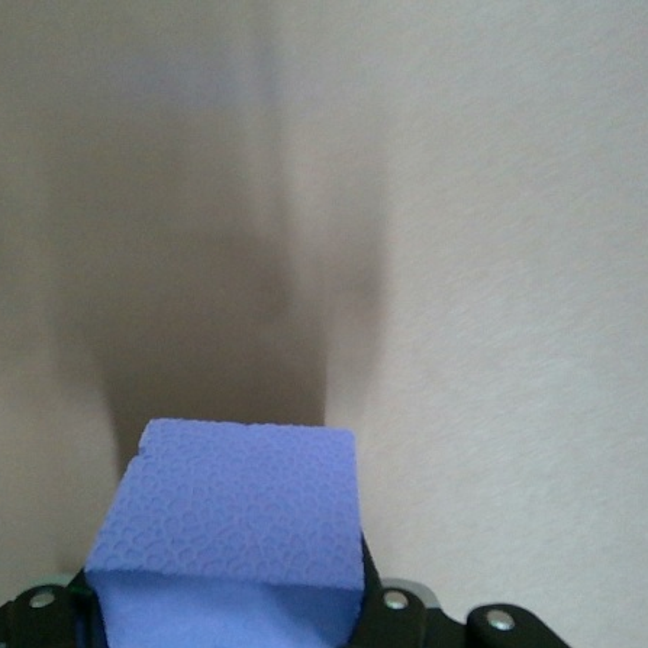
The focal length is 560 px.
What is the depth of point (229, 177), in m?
0.167
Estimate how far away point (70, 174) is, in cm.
17.3
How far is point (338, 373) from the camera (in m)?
0.181
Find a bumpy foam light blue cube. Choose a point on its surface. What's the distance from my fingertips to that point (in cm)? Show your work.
Where the fingertips would meet: pixel (240, 566), depth ~ 16.4 cm
Bumpy foam light blue cube: pixel (223, 566), depth ~ 11.0 cm
Forward = object depth - fingertip depth = 11.0 - 16.4 = -5.4 cm
Right of the fingertips ~ 0.0 cm
Down from the fingertips ~ -2.1 cm
Straight-line distance = sqrt(forward**2 + right**2 + down**2) = sqrt((-5.4)**2 + 0.0**2 + (-2.1)**2) = 5.8 cm
